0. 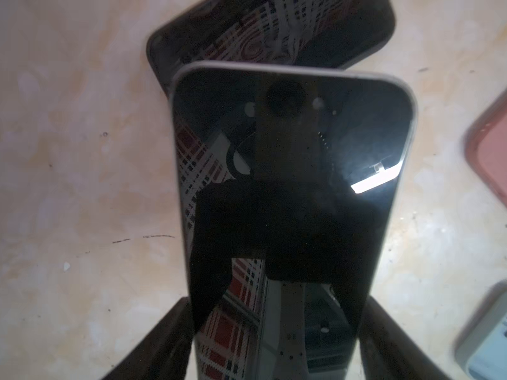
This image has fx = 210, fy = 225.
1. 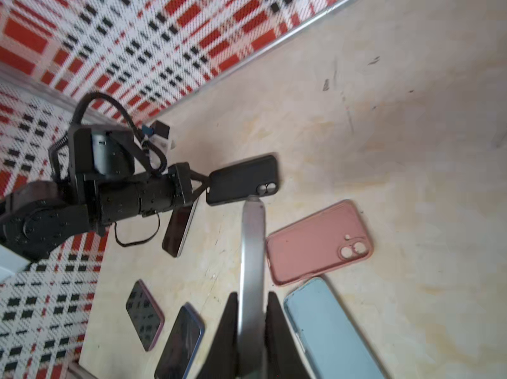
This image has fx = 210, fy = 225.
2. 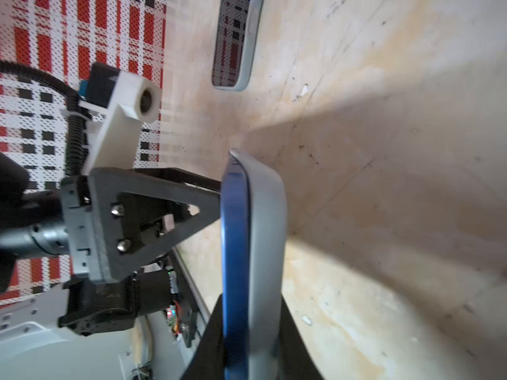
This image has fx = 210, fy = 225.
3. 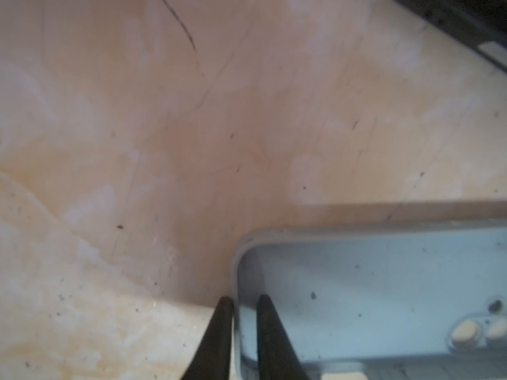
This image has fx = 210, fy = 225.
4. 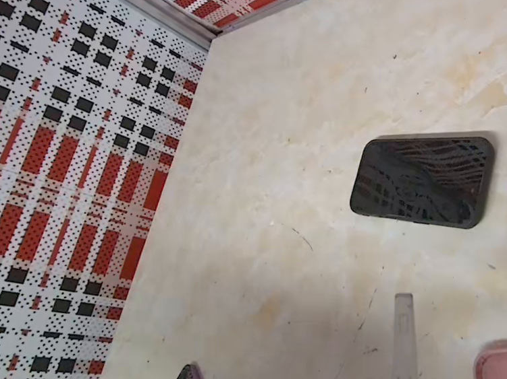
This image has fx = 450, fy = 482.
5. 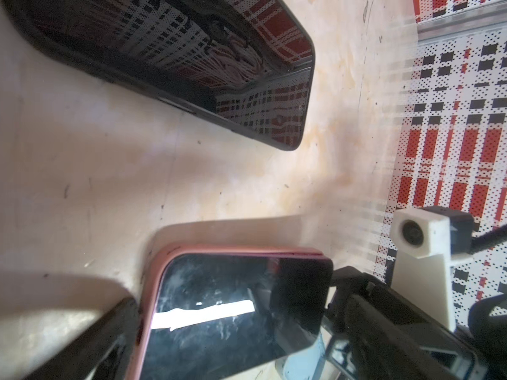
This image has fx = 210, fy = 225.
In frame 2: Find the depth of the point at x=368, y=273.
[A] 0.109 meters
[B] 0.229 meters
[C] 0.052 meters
A
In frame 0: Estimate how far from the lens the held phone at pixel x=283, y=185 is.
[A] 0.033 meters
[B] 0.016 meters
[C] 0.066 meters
C
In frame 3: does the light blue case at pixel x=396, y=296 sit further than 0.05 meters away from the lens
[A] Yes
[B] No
A
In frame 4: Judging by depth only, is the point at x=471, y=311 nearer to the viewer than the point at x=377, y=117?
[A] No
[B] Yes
B
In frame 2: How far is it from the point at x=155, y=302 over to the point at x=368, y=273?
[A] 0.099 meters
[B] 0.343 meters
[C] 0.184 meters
B
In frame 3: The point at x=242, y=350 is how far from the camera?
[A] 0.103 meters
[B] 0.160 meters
A
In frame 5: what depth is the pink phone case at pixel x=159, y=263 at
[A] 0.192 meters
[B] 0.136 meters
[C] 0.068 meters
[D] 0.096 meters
D
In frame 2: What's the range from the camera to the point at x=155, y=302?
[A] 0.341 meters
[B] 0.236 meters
A
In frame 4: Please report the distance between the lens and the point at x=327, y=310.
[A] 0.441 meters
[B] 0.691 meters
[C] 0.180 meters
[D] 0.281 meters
A
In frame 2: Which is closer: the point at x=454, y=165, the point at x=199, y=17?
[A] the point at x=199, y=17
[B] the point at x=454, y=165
B
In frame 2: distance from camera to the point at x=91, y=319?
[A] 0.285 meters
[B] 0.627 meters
A
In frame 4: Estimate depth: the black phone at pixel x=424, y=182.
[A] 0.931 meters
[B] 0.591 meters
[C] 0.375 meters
C
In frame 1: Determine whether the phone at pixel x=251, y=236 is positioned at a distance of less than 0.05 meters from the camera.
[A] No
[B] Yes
A
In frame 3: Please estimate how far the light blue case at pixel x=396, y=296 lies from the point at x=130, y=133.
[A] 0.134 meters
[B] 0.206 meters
A
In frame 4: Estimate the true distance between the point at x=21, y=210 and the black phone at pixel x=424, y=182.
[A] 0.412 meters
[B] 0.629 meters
B
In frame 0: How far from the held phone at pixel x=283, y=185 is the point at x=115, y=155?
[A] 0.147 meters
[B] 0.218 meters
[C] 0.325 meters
A
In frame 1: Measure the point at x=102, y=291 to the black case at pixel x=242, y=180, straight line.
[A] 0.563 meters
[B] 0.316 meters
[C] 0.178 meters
A
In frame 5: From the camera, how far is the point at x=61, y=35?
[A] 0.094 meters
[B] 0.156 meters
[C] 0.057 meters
C
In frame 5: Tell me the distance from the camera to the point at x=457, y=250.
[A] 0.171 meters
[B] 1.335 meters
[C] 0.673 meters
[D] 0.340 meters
A
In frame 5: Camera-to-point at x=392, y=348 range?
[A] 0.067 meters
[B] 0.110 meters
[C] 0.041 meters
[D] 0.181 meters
A
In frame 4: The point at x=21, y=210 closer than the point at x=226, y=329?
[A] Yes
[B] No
B
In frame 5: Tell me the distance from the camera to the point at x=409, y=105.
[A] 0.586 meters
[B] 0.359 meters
A
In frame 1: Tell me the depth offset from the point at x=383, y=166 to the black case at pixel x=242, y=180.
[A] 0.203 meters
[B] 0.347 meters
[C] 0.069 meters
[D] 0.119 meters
D
